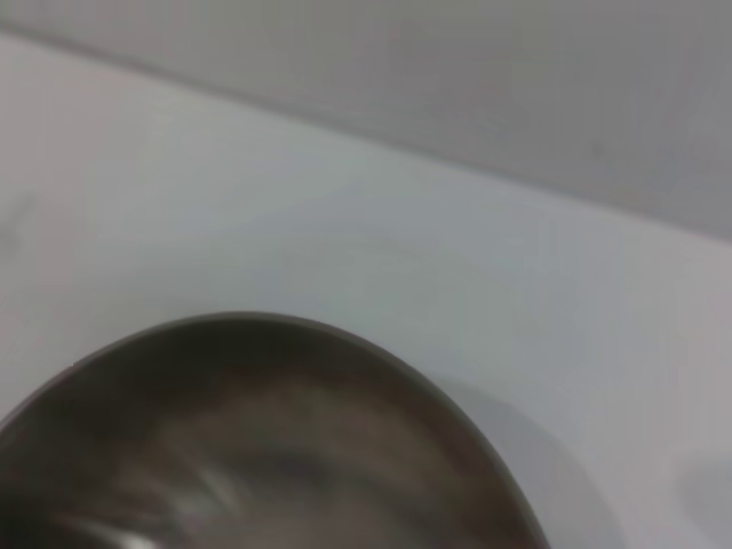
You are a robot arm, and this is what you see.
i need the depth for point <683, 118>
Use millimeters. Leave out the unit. 379
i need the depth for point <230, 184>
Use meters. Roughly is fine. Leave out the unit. 0.43
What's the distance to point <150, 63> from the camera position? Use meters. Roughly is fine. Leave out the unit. 0.47
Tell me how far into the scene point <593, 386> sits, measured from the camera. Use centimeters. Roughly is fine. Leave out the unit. 37
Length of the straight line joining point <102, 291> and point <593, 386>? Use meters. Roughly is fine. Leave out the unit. 0.27
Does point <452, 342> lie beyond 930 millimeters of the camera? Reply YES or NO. NO
